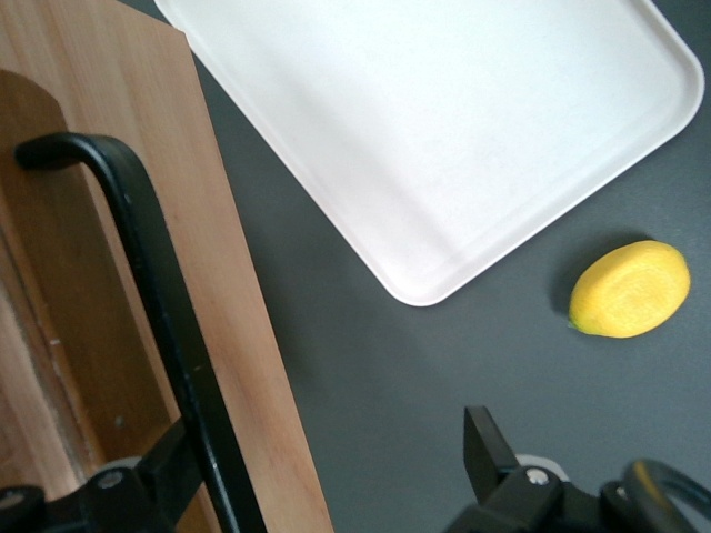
Operator: In an upside-down mirrored copy of this picture, flipped only top to bottom, which half holds the handle near (x=117, y=167): right or left? Return JSON.
Robot: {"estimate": "left"}
Operator: If a tracker's offset is estimated x minus true x (rightward positive), and it put the estimate on the handle near (x=117, y=167) when the truth was the lemon near (x=638, y=283), is the offset negative or positive? Return JSON.
Robot: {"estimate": "negative"}
